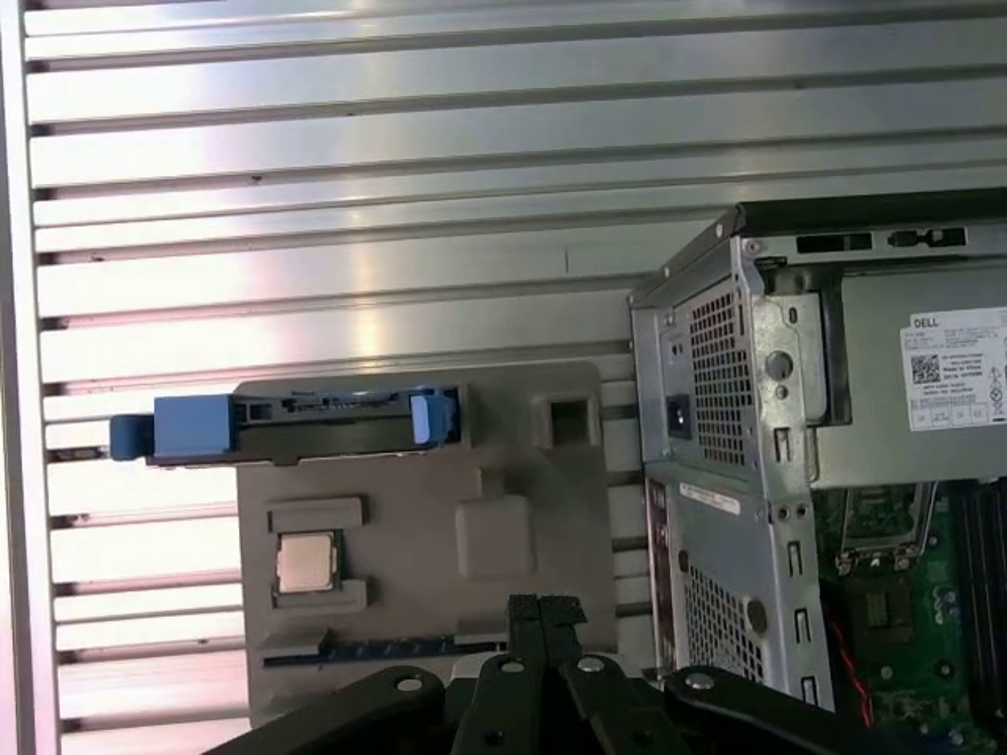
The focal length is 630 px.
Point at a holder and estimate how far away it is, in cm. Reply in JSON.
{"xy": [520, 471], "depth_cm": 37.1}
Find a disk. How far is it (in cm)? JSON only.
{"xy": [291, 423], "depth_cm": 22.1}
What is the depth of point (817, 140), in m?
0.393
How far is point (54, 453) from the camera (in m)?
0.376
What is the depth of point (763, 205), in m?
0.212
